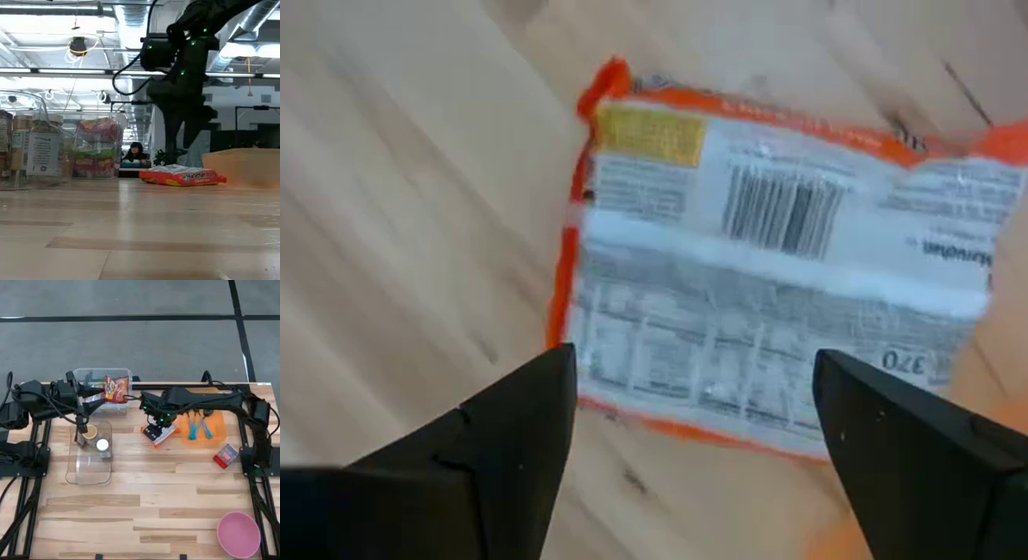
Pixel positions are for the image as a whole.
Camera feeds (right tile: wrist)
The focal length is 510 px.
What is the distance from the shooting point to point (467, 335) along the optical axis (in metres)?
0.188

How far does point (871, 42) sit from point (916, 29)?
0.046ft

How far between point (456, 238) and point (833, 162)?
0.128m

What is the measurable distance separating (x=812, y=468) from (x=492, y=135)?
167 millimetres

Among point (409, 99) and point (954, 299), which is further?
point (409, 99)

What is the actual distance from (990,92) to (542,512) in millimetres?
176

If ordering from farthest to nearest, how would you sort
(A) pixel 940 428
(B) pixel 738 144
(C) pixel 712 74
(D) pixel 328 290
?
(D) pixel 328 290, (C) pixel 712 74, (B) pixel 738 144, (A) pixel 940 428

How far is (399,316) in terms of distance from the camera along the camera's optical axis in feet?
0.618

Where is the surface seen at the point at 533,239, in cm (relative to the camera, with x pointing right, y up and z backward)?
(-4.3, 1.4, -17.9)

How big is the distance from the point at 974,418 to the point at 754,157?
0.086 metres

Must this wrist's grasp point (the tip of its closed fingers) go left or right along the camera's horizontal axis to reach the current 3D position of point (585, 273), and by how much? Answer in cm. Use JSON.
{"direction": "left", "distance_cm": 3.1}

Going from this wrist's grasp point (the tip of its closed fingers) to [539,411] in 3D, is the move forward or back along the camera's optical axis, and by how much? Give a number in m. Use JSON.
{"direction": "back", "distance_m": 0.029}

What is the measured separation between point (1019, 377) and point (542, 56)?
197 mm

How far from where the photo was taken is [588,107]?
0.553ft

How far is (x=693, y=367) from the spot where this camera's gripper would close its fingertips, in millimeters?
49

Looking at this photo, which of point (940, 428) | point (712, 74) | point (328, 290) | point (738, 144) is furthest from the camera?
point (328, 290)

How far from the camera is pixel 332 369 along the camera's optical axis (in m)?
0.195

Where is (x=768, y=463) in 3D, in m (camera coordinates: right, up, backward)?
(0.043, -0.070, -0.190)

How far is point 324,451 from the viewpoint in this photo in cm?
20.2

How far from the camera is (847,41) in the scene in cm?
16.0

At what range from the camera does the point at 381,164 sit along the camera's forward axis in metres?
0.178

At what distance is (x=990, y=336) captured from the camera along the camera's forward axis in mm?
175

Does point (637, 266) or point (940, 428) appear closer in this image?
point (940, 428)

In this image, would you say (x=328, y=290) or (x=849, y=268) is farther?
(x=328, y=290)

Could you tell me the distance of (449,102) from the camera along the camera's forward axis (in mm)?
172

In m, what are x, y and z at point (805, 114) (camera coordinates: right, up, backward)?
(0.049, 0.054, -0.165)

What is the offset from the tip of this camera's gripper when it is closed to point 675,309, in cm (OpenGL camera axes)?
(-0.4, 1.0, -4.5)
